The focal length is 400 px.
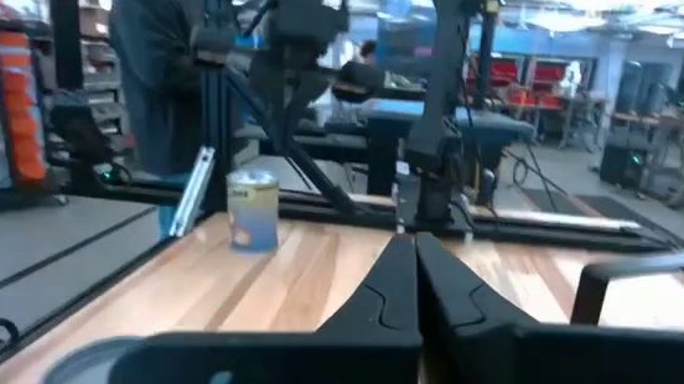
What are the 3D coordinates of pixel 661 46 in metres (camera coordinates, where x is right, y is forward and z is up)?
(3.485, 4.135, 1.591)

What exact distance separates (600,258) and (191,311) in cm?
58.4

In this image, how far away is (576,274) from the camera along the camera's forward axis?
549 millimetres

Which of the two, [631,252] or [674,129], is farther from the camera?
[674,129]

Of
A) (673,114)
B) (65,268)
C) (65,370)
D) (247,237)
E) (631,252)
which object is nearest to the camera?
(65,370)

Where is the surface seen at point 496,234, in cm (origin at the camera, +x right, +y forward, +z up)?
(25.7, 65.7, -7.1)

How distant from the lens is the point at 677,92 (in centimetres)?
407.8

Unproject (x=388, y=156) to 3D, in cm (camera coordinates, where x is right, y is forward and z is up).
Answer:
(13.1, 111.8, 9.9)

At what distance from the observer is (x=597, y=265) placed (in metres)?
0.146

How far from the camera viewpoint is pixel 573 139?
4.674 meters

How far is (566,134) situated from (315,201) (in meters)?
4.868

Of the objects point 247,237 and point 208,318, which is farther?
point 247,237

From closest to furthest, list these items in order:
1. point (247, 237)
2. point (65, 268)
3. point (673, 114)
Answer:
1. point (247, 237)
2. point (65, 268)
3. point (673, 114)

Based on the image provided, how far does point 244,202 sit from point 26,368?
0.272 meters

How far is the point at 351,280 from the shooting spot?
50.5 cm

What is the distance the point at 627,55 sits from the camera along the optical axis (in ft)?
14.084

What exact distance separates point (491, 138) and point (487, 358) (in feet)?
4.040

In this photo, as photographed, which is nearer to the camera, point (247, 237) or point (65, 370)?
point (65, 370)

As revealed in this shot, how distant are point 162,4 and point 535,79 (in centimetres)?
469.7

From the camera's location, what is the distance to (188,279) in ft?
1.602

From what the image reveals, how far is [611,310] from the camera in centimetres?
46.0

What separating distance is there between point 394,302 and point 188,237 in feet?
1.947

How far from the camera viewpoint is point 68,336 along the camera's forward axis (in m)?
0.378
